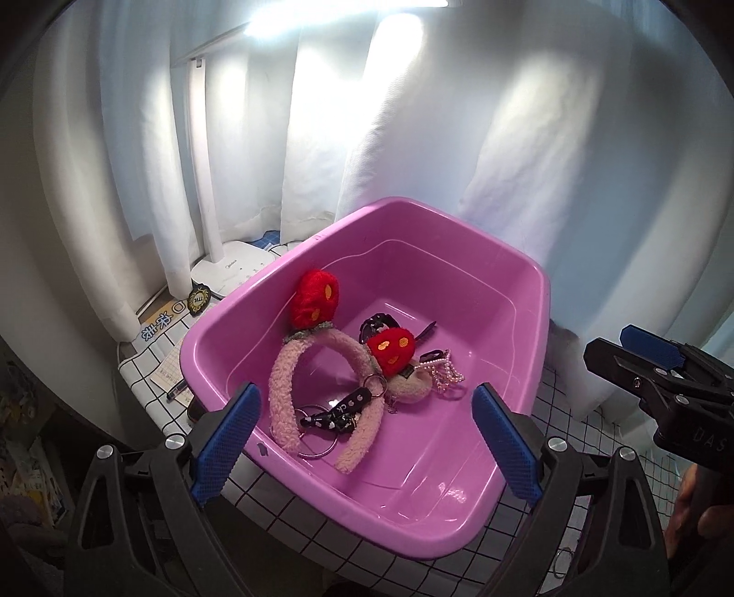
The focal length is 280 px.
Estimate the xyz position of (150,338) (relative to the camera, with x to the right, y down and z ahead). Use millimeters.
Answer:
(-363, 52, 369)

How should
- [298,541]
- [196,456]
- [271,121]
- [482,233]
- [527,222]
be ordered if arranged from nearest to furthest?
[196,456], [298,541], [527,222], [482,233], [271,121]

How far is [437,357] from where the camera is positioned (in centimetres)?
38.0

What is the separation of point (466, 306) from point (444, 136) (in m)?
0.244

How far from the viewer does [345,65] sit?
263 mm

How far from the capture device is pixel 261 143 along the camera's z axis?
41.2 cm

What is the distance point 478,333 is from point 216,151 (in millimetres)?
492

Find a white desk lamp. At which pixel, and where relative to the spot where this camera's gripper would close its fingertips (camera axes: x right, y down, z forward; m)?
[220,271], offset (-0.269, -0.101, 0.337)

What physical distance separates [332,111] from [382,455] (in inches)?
18.49

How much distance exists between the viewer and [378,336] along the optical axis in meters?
0.350

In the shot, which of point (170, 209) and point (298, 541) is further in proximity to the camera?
point (170, 209)

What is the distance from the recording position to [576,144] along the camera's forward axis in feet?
0.651

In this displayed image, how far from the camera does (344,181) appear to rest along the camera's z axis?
1.077 ft

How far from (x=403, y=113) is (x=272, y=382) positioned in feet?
1.031

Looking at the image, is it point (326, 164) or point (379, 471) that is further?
point (326, 164)

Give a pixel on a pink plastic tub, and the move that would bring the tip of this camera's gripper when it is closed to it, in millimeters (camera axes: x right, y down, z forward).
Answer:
(528,294), offset (204, -51, 182)

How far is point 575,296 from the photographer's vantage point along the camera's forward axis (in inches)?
13.78

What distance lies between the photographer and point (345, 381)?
376 mm

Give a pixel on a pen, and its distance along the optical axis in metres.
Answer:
(177, 391), 0.320 metres

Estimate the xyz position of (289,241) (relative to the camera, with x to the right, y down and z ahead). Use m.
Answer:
(-0.158, -0.134, 0.550)
